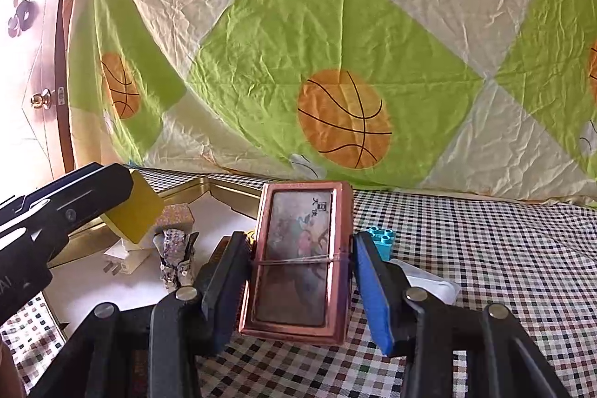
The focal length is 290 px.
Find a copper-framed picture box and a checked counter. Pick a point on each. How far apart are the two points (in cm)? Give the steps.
Copper-framed picture box: at (298, 263), depth: about 10.8 cm
Checked counter: at (528, 287), depth: about 20.9 cm
Difference across the image: about 26.2 cm
Depth difference = 20.9 - 10.8 = 10.1 cm
Straight-line distance = sqrt(difference across the image^2 + depth difference^2) = sqrt(26.2^2 + 10.1^2) = 28.1 cm
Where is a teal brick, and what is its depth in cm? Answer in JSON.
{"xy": [382, 238], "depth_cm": 27.1}
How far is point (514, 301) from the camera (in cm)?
19.8
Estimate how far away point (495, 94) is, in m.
0.365
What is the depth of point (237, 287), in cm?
9.2
